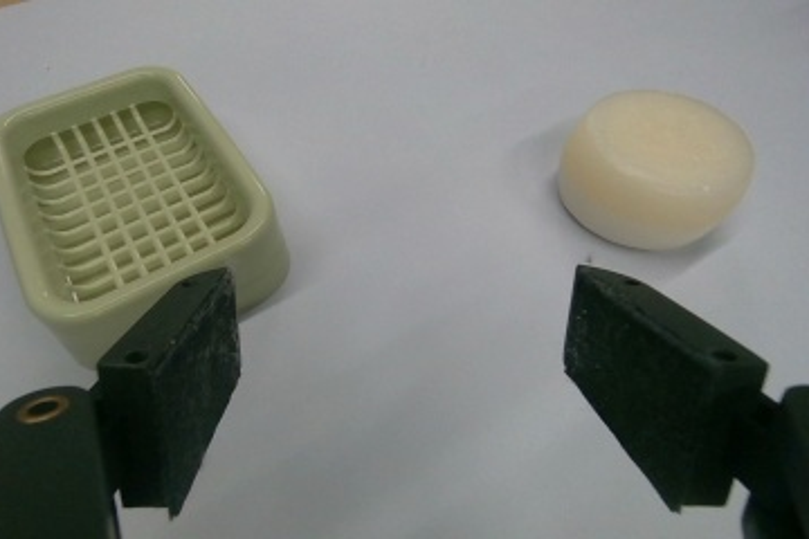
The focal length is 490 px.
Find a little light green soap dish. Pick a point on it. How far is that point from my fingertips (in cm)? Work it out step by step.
Where the fingertips would meet: at (394, 302), depth ~ 11.4 cm
Little light green soap dish: at (135, 205), depth ~ 19.1 cm
Ahead = object depth - fingertip depth = 19.1 - 11.4 = 7.7 cm
Right of the fingertips ~ -9.5 cm
Down from the fingertips ~ -3.3 cm
Straight-line distance = sqrt(ahead**2 + right**2 + down**2) = sqrt(7.7**2 + (-9.5)**2 + (-3.3)**2) = 12.7 cm
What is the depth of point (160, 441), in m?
0.068
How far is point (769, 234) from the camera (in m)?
0.201
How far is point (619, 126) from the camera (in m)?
0.190
